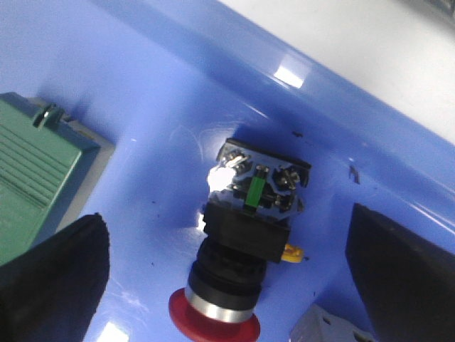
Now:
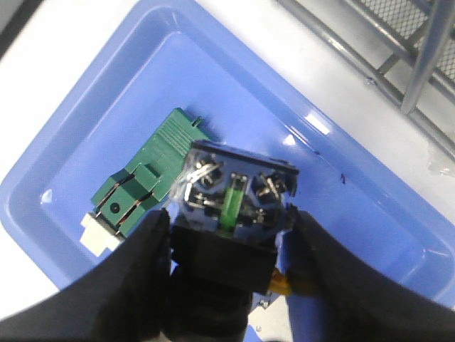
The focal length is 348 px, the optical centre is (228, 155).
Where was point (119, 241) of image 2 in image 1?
out of view
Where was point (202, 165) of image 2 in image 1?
moved
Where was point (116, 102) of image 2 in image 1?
out of view
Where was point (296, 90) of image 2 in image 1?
[231, 12]
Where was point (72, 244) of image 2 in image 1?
out of view
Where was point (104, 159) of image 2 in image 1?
out of view
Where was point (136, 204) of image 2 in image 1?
out of view
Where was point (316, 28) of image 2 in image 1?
out of view
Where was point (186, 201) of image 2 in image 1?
moved
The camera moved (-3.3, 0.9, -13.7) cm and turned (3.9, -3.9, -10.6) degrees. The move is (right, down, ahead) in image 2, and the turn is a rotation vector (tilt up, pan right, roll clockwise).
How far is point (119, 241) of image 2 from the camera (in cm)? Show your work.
Match in image 1: out of view, so can't triangulate
Estimated depth ≈ 27.9 cm
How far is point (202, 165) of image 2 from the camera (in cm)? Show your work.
Match in image 1: it moved, so can't triangulate
Estimated depth ≈ 11.1 cm
